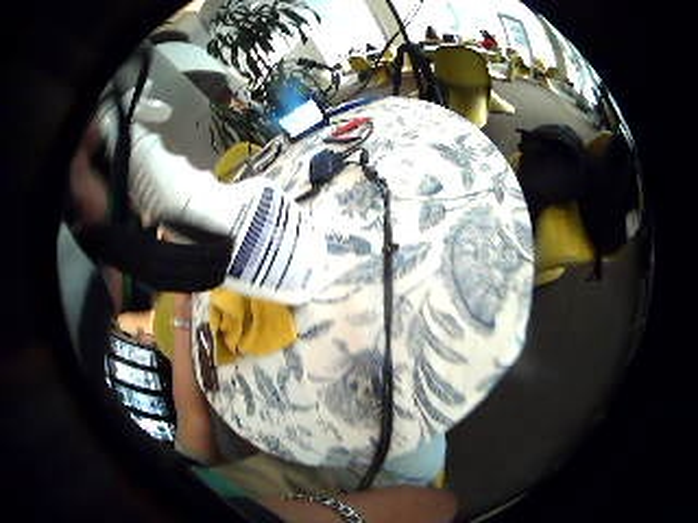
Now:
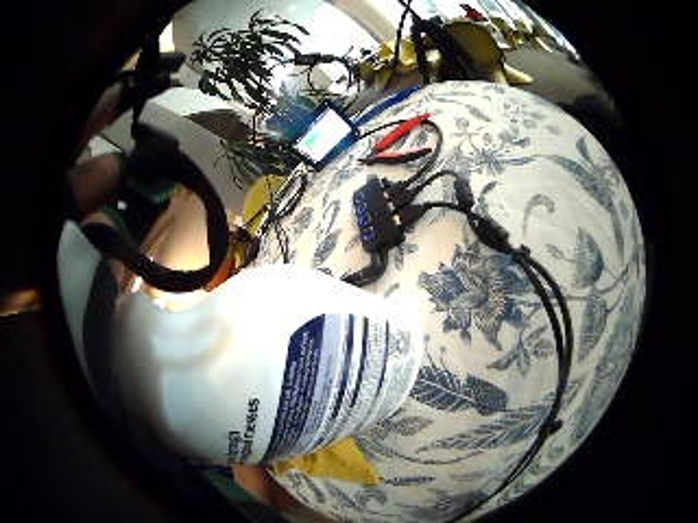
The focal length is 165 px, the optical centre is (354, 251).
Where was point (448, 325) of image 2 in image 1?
[343, 212]
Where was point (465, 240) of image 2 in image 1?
[360, 178]
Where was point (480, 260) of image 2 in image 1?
[365, 185]
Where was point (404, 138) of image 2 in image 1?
[353, 130]
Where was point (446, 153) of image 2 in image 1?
[370, 139]
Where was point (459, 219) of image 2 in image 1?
[359, 168]
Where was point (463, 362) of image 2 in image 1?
[348, 228]
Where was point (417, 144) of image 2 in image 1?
[358, 134]
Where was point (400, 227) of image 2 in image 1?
[331, 173]
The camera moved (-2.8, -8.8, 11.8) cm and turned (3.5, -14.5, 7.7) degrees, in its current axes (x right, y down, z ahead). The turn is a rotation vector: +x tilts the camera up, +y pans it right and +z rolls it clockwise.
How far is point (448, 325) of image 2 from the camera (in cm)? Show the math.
Same point in image 1: (343, 212)
Lens distortion: too large to triangulate
Depth by eye ≈ 9.3 cm
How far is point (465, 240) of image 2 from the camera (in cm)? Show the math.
Same point in image 1: (360, 178)
Lens distortion: too large to triangulate
Depth by eye ≈ 10.6 cm
